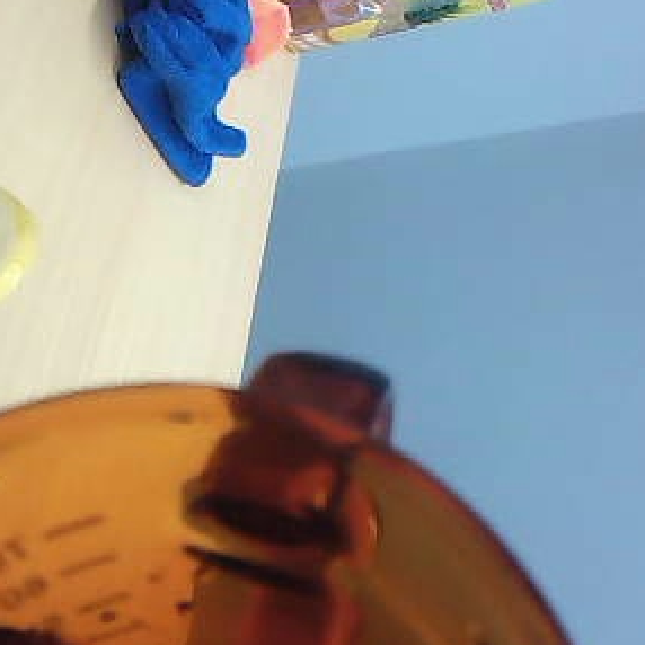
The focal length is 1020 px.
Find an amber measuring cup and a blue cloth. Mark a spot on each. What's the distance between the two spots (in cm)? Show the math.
Amber measuring cup: at (228, 546), depth ≈ 8.2 cm
Blue cloth: at (183, 30), depth ≈ 59.1 cm
Gap in the image plane ≈ 17.2 cm
Depth gap = 59.1 − 8.2 = 50.9 cm
Straight-line distance = √(gap in the image plane² + depth gap²) = √(17.2² + 50.9²) = 53.7 cm
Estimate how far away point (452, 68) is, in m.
2.305
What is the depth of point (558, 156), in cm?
235.0
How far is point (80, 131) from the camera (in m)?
0.556
